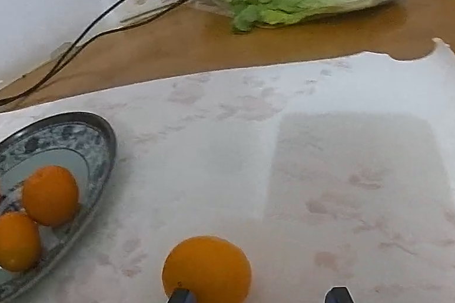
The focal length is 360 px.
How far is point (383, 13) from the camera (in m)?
0.348
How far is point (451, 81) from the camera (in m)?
0.222
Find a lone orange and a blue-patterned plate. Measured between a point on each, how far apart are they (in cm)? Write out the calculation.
Lone orange: at (211, 274), depth: about 13.0 cm
Blue-patterned plate: at (86, 139), depth: about 24.1 cm
Gap in the image plane: about 13.2 cm
Depth gap = 24.1 - 13.0 = 11.1 cm
Straight-line distance = sqrt(gap in the image plane^2 + depth gap^2) = sqrt(13.2^2 + 11.1^2) = 17.2 cm
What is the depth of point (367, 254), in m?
0.153
